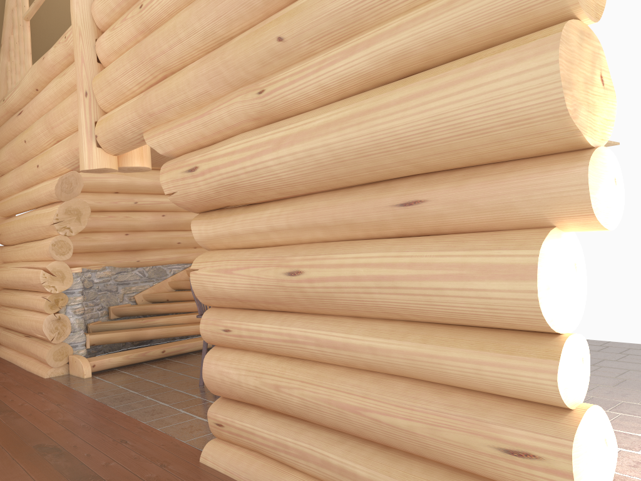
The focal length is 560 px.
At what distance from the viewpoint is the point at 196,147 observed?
4598 millimetres

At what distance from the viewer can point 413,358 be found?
2.76 metres

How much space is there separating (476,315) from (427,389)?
0.53 meters

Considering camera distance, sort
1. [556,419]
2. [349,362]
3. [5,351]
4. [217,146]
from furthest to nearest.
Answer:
1. [5,351]
2. [217,146]
3. [349,362]
4. [556,419]

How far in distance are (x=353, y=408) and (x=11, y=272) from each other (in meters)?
7.69

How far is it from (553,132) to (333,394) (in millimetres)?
1839

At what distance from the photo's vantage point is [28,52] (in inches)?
343

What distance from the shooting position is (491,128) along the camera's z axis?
93.9 inches

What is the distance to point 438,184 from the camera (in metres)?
2.75

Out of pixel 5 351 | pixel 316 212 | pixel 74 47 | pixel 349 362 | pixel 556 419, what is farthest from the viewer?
pixel 5 351

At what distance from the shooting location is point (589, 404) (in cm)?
232

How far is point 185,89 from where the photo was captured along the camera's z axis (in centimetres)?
445

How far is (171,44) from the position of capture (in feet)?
15.2

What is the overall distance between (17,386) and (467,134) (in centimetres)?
712

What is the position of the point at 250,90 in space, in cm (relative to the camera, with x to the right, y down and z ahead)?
(-49, -104, 385)

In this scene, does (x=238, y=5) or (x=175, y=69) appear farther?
(x=175, y=69)

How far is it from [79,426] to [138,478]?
5.55ft

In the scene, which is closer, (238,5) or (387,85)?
(387,85)

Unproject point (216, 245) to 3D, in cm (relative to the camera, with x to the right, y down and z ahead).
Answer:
(-82, 4, 441)

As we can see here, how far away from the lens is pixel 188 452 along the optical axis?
4.51 metres

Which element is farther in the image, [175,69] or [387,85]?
[175,69]

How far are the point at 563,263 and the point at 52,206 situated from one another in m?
7.24

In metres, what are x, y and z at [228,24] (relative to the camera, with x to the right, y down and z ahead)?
(-0.68, -1.58, 4.06)
